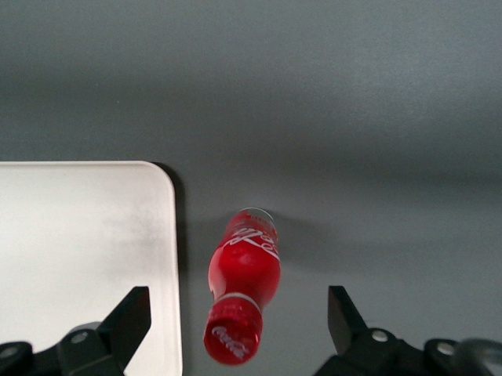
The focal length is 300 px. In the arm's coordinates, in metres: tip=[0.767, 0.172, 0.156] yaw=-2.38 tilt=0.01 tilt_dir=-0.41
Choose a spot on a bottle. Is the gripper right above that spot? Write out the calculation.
Bottle: pixel (245, 265)
Spot straight below the gripper: (235, 292)
Offset right in the image ≈ 0.004 m
Offset up in the image ≈ 0.007 m
Image right, in the arm's axes = (cos(yaw), sin(yaw)) = (cos(-2.38), sin(-2.38)) = (-0.724, -0.690)
Image up, in the arm's axes = (-sin(yaw), cos(yaw)) = (0.690, -0.724)
Move = offset right × image right + offset up × image up = 0.004 × (-0.724, -0.690) + 0.007 × (0.690, -0.724) = (0.002, -0.008) m
New position = tip + move = (0.767, 0.172) + (0.002, -0.008) = (0.769, 0.164) m
Length of the move = √(0.002² + (-0.008)²) = 0.008 m
Lined up (within 0.02 m)? 0.008 < 0.02, so yes
